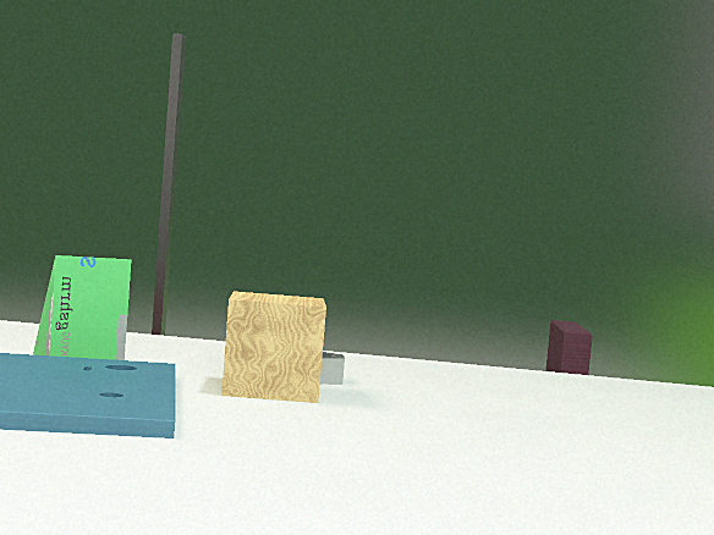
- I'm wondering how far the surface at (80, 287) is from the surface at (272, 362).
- 14.0 cm
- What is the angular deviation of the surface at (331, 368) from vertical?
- 0 degrees
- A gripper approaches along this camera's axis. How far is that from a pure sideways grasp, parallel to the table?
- 3 degrees
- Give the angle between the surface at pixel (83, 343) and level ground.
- 90 degrees
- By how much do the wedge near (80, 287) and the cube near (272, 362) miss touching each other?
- 6.8 cm
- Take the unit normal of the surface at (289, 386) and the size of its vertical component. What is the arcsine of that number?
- 0 degrees
